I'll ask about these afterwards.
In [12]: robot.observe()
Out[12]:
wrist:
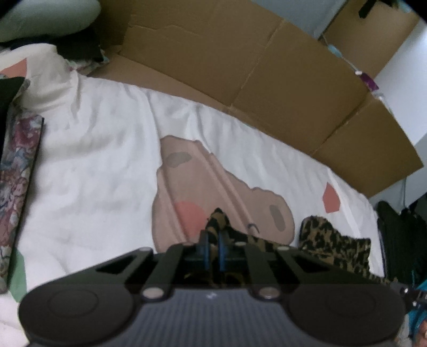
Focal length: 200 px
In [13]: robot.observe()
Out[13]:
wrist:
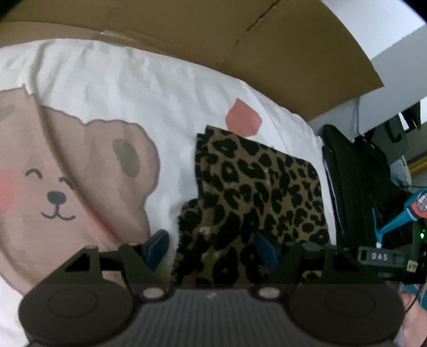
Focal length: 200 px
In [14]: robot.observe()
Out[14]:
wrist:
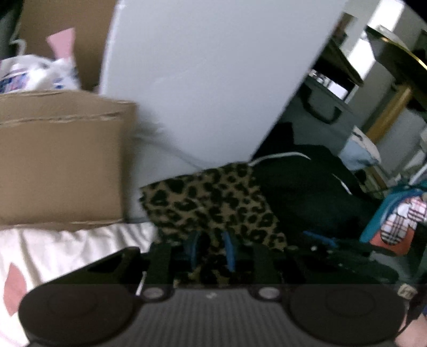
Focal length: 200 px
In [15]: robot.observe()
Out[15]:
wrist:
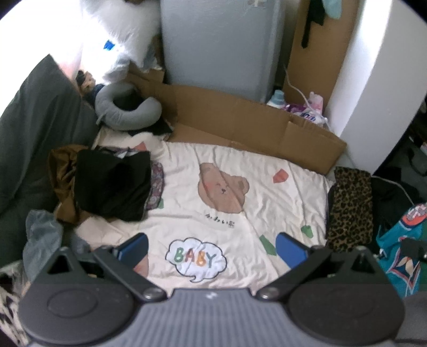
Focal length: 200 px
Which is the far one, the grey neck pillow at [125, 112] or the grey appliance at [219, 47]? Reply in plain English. The grey neck pillow is further.
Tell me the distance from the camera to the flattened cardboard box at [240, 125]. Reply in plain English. 29.6 in or so.
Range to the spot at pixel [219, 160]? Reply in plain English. 29.4 in or so.
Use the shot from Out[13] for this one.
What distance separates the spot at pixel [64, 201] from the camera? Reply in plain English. I'd say 4.3 in.
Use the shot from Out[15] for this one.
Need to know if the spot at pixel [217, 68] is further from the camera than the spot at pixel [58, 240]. yes
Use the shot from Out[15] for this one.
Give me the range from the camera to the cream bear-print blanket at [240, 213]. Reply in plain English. Roughly 24.7 in from the viewpoint.
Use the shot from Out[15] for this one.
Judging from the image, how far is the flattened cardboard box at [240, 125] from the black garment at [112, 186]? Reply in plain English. The distance is about 20.6 in.
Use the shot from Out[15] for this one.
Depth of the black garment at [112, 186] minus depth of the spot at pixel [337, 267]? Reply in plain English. Roughly 19.4 in.
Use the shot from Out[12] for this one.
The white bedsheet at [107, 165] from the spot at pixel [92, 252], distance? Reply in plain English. ~3.4 in
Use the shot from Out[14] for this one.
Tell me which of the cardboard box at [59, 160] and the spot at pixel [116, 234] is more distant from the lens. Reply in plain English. It would be the spot at pixel [116, 234].
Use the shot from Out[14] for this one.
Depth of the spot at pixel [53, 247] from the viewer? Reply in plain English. 7.9 in or so.
